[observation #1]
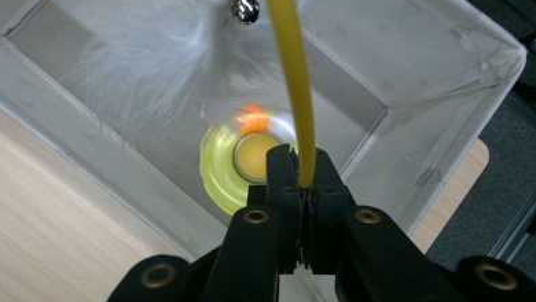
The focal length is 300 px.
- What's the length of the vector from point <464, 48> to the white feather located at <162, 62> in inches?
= 13.3
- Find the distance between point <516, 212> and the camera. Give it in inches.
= 43.3
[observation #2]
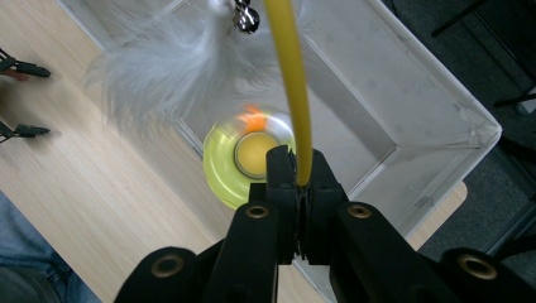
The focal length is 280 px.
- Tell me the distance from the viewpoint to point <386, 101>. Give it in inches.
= 17.6
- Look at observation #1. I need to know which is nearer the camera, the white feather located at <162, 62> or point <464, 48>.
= point <464, 48>
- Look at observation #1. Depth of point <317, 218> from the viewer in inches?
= 3.2
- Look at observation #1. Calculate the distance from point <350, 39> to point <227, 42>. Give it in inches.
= 6.2
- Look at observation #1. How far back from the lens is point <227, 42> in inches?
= 15.7
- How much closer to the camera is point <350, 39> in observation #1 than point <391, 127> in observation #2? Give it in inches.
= 4.6
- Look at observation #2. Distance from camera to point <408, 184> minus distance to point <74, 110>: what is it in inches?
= -3.3
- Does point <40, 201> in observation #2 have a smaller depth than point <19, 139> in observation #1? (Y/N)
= N
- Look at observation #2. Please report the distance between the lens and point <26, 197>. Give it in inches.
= 17.2
